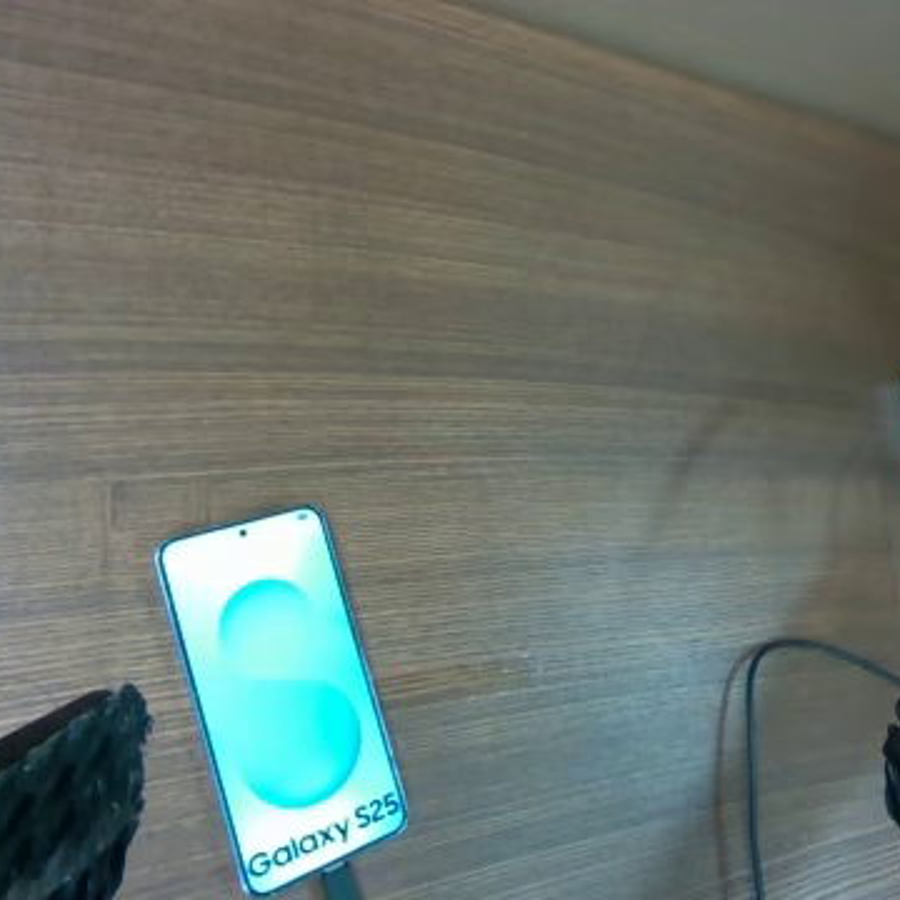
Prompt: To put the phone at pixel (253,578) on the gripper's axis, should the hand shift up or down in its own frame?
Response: Down.

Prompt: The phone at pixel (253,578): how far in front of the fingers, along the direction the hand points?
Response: 0.208 meters.

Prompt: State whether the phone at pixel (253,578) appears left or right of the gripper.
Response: Left.

